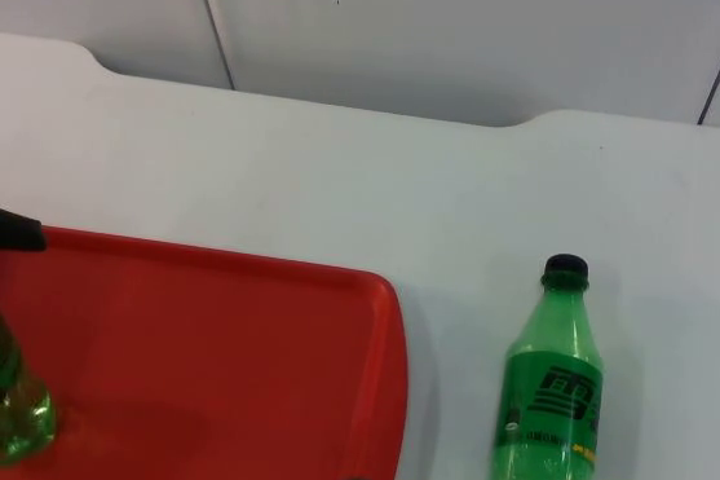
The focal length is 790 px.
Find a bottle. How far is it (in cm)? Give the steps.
Position in the image: (550, 404)
Endpoints: (496, 427), (596, 436)
Span in the image = sqrt((596 - 496)^2 + (436 - 427)^2) = 100 px
Actual span ≈ 5.8 cm
Depth = focal length * actual span / span in the image = 790 * 5.8 / 100 = 45.8 cm
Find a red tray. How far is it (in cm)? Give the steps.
Position in the image: (225, 384)
Endpoints: (60, 417), (403, 417)
Span in the image = 403 - 60 = 343 px
Actual span ≈ 22.7 cm
Depth = focal length * actual span / span in the image = 790 * 22.7 / 343 = 52.3 cm
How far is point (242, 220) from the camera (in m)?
0.600
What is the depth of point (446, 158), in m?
0.623
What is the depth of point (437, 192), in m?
0.608
